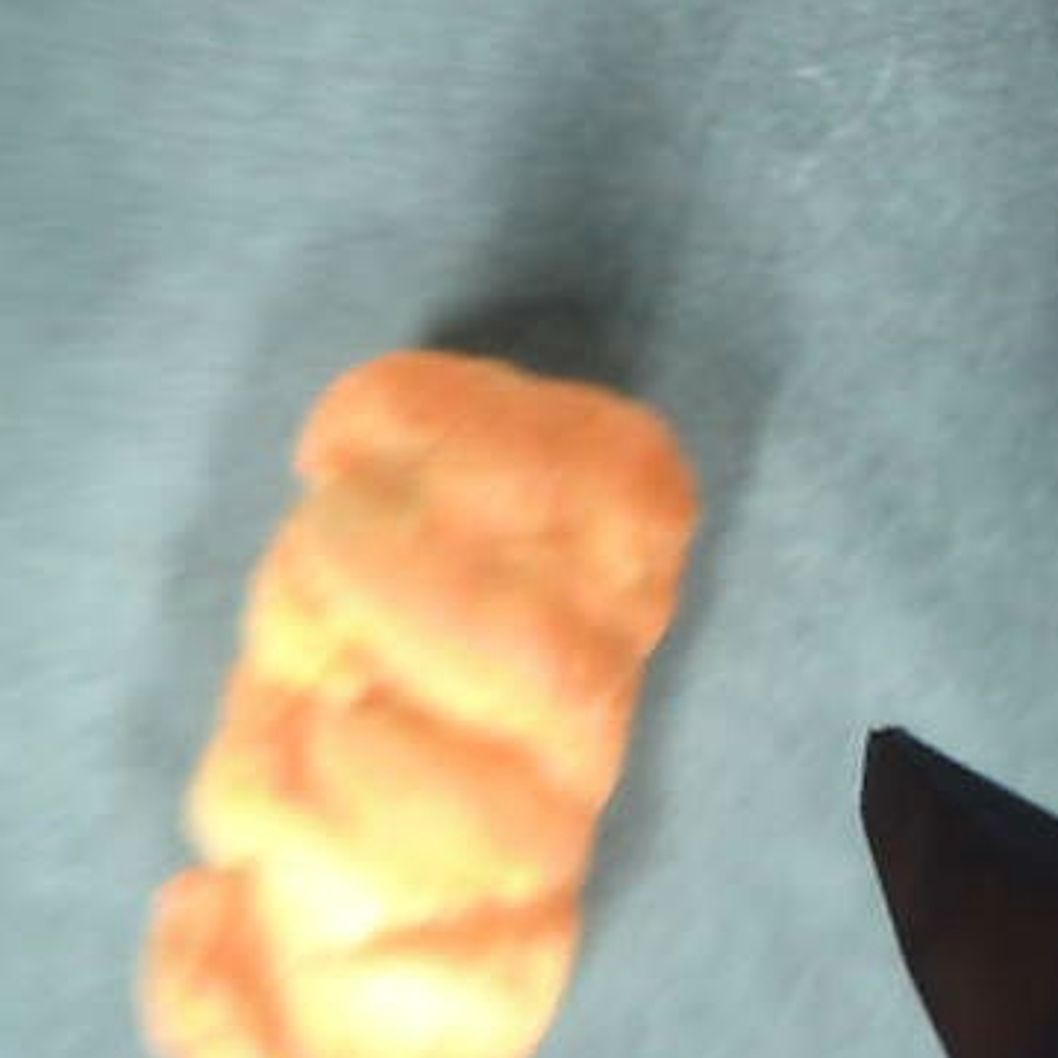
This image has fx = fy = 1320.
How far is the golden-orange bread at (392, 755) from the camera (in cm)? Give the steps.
Actual span ≈ 5.0 cm
Opposite edges: (225, 704), (599, 818)
Span in the image = sqrt((599 - 225)^2 + (818 - 704)^2) = 391 px
Depth = focal length * actual span / span in the image = 1320 * 5.0 / 391 = 16.9 cm
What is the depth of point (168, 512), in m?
0.221
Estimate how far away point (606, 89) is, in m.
0.204
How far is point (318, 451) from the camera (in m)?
0.177
